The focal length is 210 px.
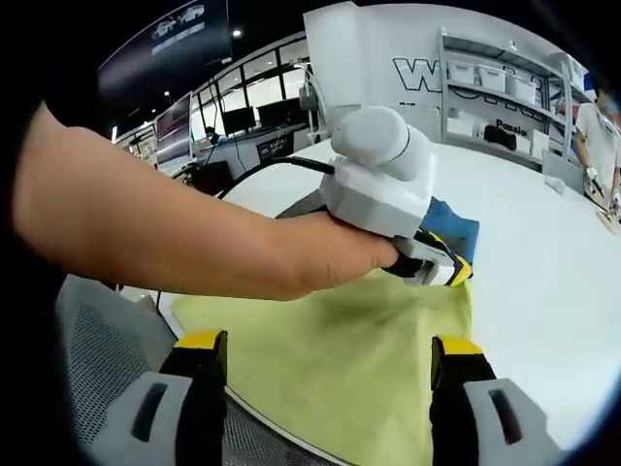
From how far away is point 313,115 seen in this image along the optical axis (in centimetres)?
229.9

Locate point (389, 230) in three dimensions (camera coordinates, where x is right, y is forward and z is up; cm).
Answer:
(4.3, 12.6, 0.8)

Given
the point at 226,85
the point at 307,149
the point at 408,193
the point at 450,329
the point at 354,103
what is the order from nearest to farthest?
1. the point at 408,193
2. the point at 450,329
3. the point at 307,149
4. the point at 354,103
5. the point at 226,85

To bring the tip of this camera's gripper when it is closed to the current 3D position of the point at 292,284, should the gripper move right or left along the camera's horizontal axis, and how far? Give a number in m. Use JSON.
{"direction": "left", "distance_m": 0.029}

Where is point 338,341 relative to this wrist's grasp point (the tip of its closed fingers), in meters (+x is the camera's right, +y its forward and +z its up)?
(0.005, 0.059, -0.041)

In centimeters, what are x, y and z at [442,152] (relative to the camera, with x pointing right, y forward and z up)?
(50.8, 69.4, 38.2)

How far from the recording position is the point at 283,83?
113.29 inches

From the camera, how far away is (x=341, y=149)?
11.7 centimetres

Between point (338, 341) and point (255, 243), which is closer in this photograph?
point (255, 243)

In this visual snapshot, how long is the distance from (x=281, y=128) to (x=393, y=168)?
2.446m

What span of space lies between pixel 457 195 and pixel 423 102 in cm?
235.6

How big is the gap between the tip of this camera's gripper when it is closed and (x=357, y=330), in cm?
7.6

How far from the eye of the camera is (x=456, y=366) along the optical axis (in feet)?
0.218

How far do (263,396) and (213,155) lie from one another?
2.822 m

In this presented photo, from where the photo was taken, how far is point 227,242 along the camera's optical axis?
98 millimetres

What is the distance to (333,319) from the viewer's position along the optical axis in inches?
8.15

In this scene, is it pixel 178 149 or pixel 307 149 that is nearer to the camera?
pixel 178 149

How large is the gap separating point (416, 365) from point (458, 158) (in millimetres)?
796

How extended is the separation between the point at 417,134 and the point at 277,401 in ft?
0.762

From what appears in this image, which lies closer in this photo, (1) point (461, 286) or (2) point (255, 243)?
(2) point (255, 243)

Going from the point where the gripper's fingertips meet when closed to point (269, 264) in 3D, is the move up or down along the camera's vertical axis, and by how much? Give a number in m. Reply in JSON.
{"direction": "up", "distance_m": 0.044}

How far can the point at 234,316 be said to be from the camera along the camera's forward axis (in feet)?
0.728

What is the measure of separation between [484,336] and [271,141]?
240.3 centimetres

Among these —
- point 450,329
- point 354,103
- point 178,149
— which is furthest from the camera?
point 354,103

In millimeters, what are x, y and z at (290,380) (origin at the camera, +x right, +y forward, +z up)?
(-29, 158, -127)

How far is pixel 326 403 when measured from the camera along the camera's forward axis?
0.137 metres

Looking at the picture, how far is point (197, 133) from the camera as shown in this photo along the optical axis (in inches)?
185.14
